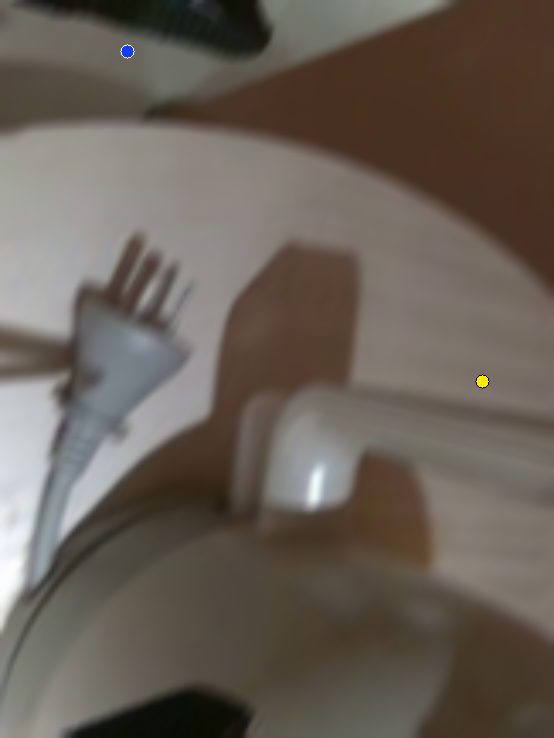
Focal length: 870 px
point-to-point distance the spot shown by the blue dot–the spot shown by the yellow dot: 891 millimetres
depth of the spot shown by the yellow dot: 393 millimetres
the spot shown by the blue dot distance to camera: 1121 millimetres
